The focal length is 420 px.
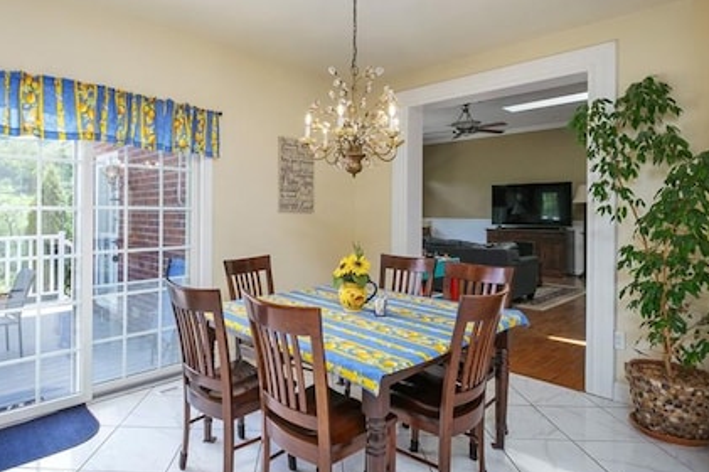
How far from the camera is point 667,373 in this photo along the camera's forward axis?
2.88 metres

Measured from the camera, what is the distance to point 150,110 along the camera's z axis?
283 cm

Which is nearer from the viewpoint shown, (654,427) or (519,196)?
(654,427)

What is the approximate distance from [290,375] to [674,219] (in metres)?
2.36

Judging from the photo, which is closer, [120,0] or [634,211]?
[120,0]

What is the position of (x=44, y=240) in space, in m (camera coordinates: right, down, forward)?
(-2.04, 0.03, 2.50)

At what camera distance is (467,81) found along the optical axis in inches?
154

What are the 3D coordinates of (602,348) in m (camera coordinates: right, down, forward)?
(1.74, 0.80, 3.45)

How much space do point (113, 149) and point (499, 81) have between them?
10.4 ft

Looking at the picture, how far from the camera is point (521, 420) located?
9.93 feet

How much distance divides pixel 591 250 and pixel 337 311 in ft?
6.95

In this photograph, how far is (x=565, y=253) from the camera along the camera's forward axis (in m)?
8.81

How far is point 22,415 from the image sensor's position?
2.44 metres

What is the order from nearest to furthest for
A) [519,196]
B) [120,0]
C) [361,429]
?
[361,429] < [120,0] < [519,196]

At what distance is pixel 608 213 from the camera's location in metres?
3.23

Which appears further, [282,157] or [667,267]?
[282,157]

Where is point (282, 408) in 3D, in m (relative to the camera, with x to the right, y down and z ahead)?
(-0.31, 0.70, 1.75)

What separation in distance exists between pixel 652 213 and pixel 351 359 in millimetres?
2121

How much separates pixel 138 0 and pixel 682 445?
4.28 meters

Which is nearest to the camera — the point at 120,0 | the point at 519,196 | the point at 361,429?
the point at 361,429

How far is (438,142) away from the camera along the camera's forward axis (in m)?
10.2

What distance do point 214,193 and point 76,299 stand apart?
1.28 meters

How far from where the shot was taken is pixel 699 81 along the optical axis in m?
3.03
